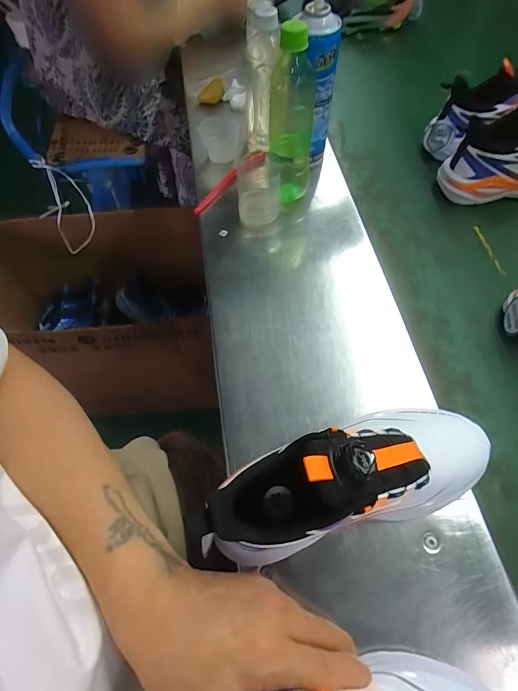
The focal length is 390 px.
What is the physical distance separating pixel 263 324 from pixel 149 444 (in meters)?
0.22

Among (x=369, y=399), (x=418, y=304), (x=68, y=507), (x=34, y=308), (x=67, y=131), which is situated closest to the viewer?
(x=68, y=507)

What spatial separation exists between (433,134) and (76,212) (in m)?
0.81

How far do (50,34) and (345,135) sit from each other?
2.386 ft

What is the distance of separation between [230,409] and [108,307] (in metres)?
0.88

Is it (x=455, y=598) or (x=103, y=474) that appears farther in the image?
(x=455, y=598)

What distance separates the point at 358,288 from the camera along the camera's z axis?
1.693 ft

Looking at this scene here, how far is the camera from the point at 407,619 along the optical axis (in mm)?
333

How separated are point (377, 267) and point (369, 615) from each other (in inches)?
16.15

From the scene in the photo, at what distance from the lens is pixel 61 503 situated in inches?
10.91

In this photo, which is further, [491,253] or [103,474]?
[491,253]

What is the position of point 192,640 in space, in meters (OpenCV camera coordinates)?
(-0.040, 0.176, 0.231)

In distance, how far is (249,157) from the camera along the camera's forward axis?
61.5 cm

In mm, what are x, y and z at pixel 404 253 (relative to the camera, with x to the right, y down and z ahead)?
(215, -137, 571)

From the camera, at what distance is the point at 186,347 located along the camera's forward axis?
84.0 centimetres

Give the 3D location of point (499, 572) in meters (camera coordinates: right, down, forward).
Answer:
(0.212, 0.200, 0.340)

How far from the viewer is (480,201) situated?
599 mm

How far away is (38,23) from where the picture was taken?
856 mm

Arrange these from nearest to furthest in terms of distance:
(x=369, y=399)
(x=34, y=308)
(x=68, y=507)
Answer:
(x=68, y=507)
(x=369, y=399)
(x=34, y=308)

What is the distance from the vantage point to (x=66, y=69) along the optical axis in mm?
906

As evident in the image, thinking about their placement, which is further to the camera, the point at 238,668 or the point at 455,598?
the point at 455,598

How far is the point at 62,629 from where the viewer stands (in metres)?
0.24

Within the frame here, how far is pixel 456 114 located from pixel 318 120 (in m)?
0.23
